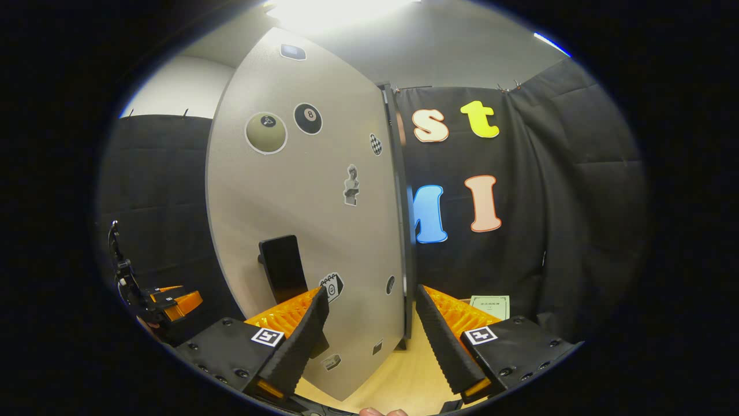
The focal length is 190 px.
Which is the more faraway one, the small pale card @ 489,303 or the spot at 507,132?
the spot at 507,132
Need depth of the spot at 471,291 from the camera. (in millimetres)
807 millimetres
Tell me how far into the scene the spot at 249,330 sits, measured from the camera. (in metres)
0.062 metres
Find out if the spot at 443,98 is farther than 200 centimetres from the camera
no
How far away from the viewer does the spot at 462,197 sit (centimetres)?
84.6 centimetres
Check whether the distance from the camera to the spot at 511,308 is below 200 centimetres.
yes
